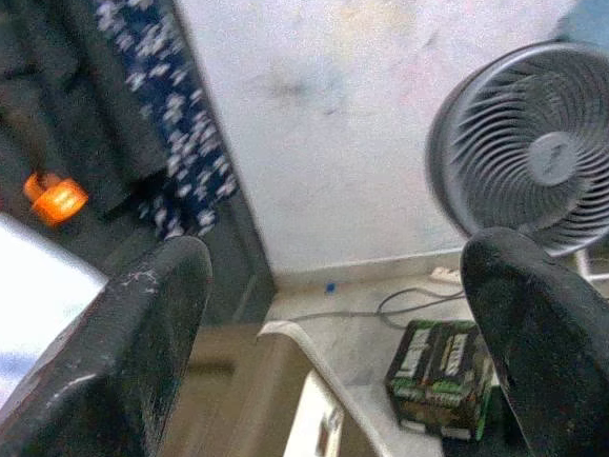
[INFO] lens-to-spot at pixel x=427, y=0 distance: 1109 millimeters
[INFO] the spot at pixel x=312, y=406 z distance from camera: 304 millimeters
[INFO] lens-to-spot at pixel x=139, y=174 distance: 785 millimeters
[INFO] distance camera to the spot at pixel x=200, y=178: 1050 millimeters
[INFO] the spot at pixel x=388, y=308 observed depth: 1332 millimeters
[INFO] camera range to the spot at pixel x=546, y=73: 495 millimeters
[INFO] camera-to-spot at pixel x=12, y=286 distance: 266 millimeters
